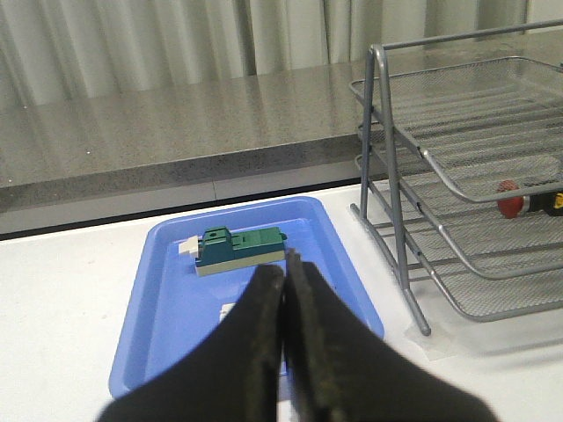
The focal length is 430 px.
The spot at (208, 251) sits 56 centimetres from the camera.
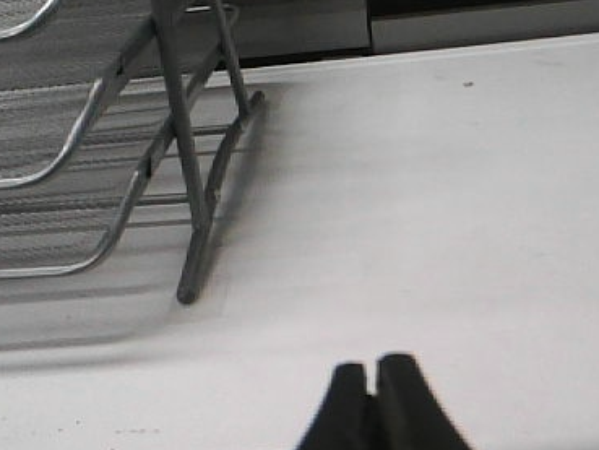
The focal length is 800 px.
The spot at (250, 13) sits 72 centimetres from the camera.
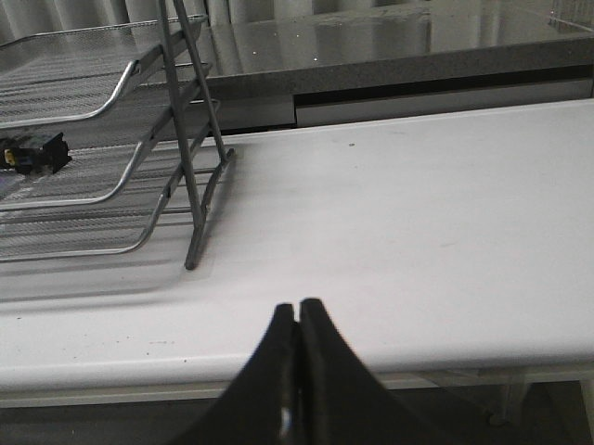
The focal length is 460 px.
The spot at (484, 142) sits 61 centimetres from the camera.
